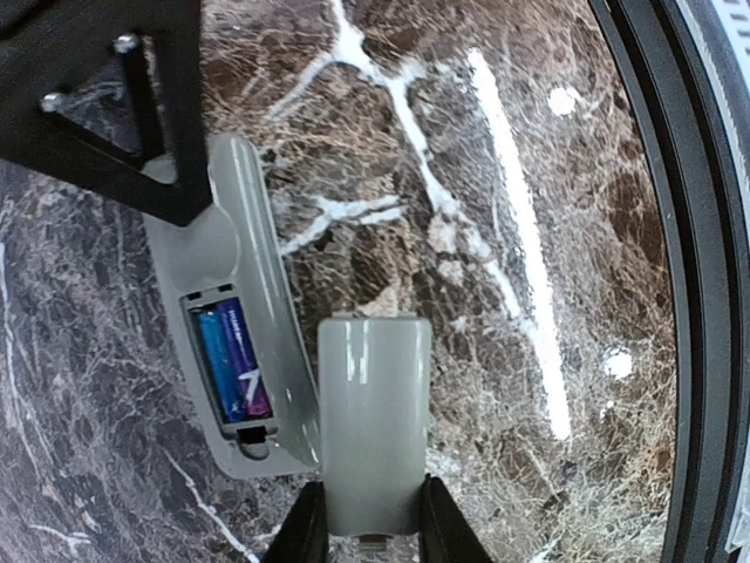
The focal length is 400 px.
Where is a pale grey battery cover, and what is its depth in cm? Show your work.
Location: (373, 360)
Endpoints: (321, 426), (427, 426)
Size in the image = 427 − 321 = 106 px
True size ≈ 2.3 cm
Depth = focal length × true size / size in the image = 400 × 2.3 / 106 = 8.7 cm
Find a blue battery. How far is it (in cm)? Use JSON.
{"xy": [215, 340], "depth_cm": 13.5}
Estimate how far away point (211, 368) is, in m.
0.14
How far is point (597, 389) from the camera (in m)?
0.15
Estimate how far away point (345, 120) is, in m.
0.15
